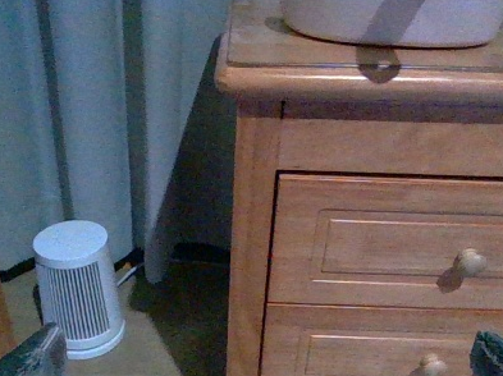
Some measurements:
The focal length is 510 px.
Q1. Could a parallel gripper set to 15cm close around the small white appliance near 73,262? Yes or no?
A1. Yes.

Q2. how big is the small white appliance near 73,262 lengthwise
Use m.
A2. Around 0.219m.

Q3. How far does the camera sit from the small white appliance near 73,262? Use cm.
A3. Around 73.3cm.

